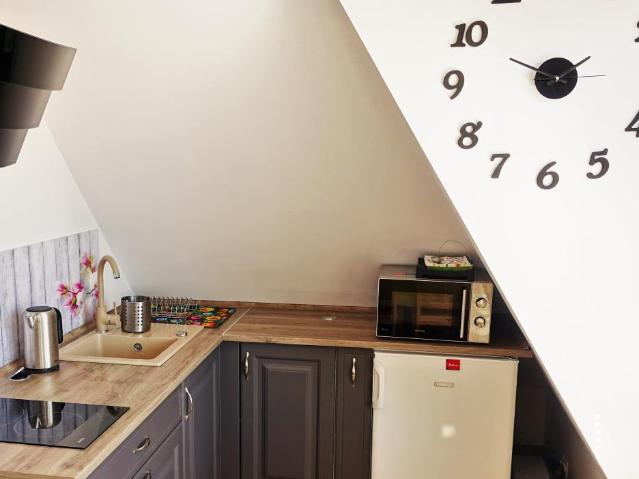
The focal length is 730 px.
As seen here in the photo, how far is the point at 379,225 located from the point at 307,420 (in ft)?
2.97

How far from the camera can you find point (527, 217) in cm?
237

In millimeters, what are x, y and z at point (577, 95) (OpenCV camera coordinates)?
(771, -431, 2308)

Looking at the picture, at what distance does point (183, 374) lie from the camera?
2571 mm

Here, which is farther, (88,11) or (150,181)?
(150,181)

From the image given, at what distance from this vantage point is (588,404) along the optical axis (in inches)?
93.8

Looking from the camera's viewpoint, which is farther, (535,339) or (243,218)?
(243,218)

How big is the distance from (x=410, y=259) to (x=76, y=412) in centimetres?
175

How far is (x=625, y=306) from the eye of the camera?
235 cm

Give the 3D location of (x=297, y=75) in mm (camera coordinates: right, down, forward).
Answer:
(-82, -592, 2690)

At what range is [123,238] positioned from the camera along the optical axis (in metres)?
3.43

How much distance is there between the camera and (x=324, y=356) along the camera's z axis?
10.2 feet

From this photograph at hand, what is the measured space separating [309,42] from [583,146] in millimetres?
959

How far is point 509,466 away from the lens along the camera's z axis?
9.87 feet

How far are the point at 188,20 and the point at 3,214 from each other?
95 cm

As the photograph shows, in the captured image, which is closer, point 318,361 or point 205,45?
point 205,45

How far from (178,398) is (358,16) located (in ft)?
4.72

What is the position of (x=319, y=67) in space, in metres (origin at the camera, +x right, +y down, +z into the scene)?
(0.00, -0.61, 2.66)

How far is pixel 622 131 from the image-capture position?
2300mm

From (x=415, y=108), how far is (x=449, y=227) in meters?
1.01

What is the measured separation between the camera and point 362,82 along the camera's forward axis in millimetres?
2701
